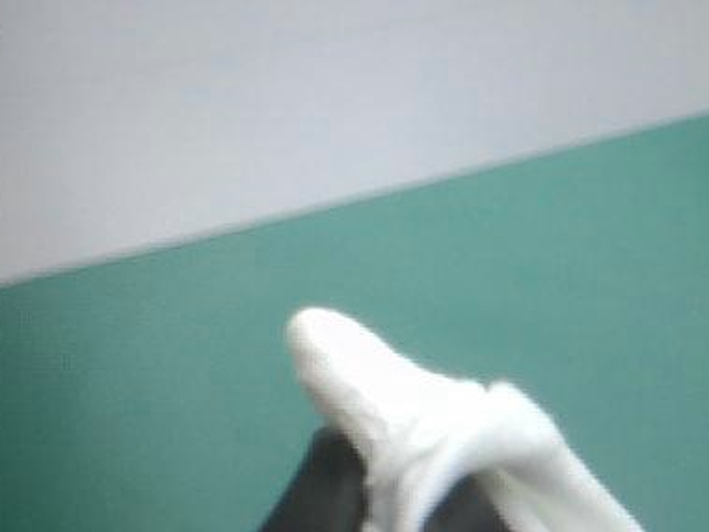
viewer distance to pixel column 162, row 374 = 69.9 cm
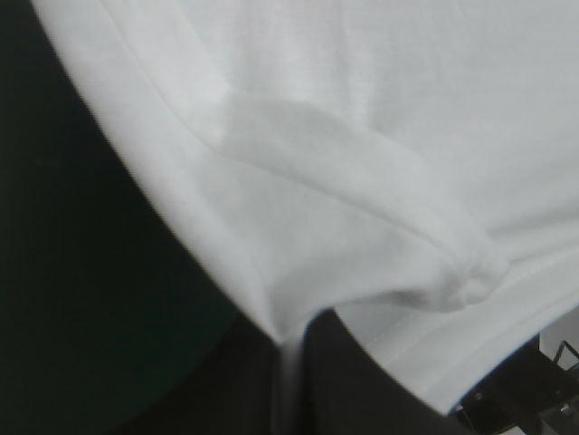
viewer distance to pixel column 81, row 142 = 15.5 cm
